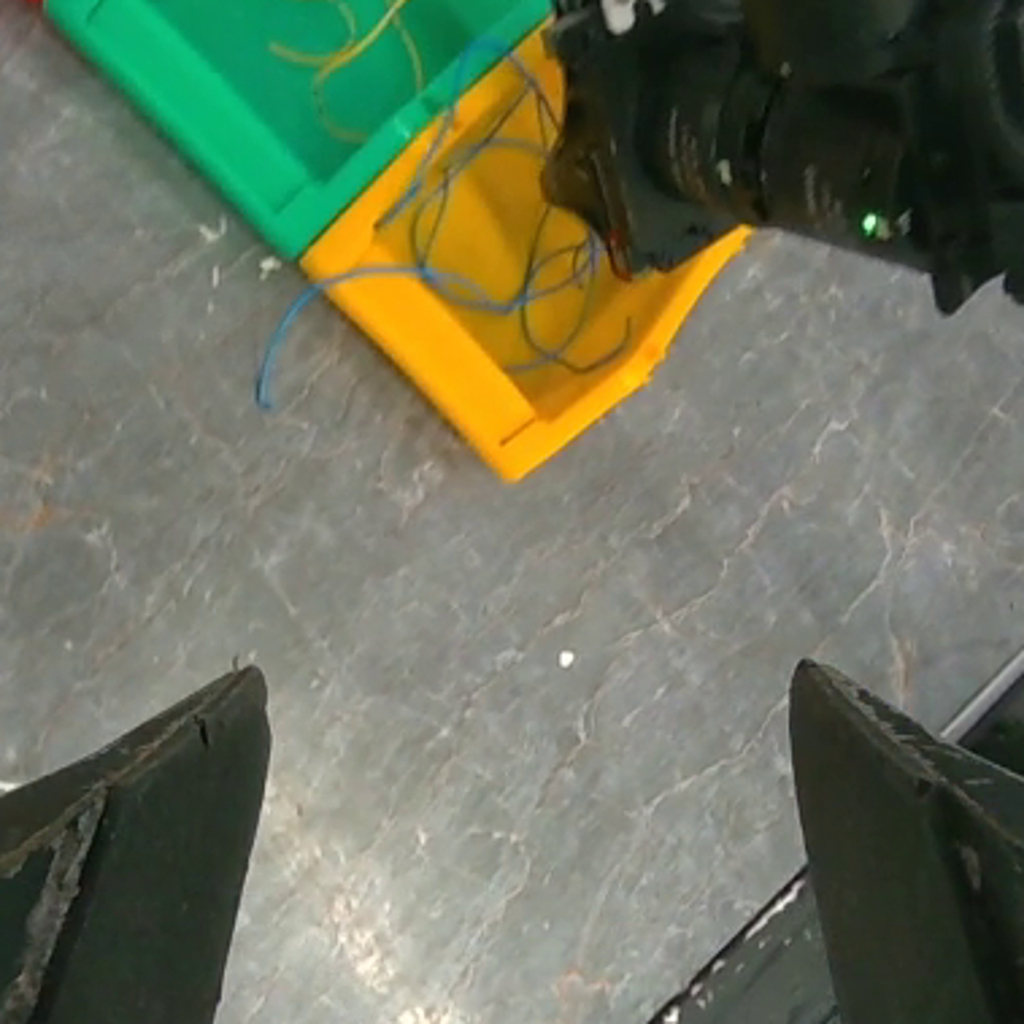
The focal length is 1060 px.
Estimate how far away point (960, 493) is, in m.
0.616
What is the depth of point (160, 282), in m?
0.397
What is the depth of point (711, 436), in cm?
52.5
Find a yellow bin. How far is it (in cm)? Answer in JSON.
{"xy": [539, 374], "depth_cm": 46.4}
